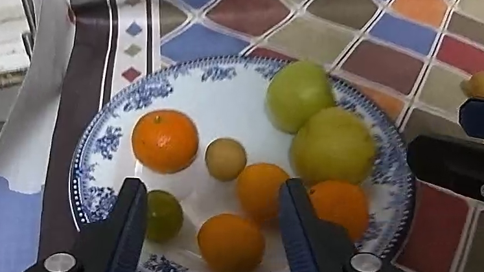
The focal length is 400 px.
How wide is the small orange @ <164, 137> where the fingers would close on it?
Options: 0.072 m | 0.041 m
0.041 m
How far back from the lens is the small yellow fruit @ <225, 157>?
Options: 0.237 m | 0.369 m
0.237 m
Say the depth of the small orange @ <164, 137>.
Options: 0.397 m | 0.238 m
0.238 m
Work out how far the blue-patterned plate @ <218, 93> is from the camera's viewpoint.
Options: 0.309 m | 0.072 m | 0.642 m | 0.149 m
0.309 m
